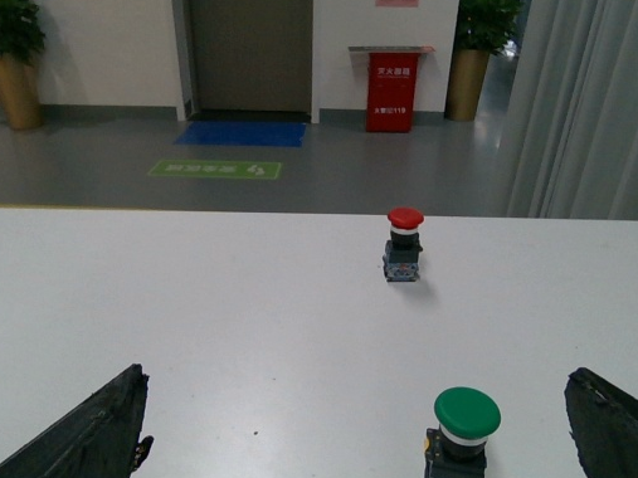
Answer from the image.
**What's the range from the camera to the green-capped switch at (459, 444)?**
277 mm.

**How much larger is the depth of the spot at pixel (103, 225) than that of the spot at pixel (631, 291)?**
122 mm.

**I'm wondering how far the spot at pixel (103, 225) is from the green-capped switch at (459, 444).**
551 mm.

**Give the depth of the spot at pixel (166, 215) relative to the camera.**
694 mm.

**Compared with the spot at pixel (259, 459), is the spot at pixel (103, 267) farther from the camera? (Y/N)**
Y.

